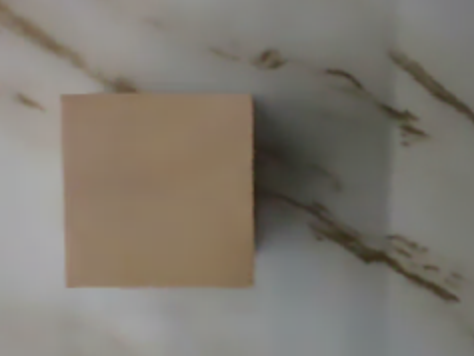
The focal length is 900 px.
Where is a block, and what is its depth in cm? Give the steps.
Position in the image: (159, 149)
Edge pixels: (158, 95), (158, 287)
Span in the image = 287 - 95 = 192 px
Actual span ≈ 5.7 cm
Depth = focal length × actual span / span in the image = 900 × 5.7 / 192 = 26.7 cm
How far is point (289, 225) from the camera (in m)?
0.323
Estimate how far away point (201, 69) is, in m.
0.320
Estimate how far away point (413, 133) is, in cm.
31.8
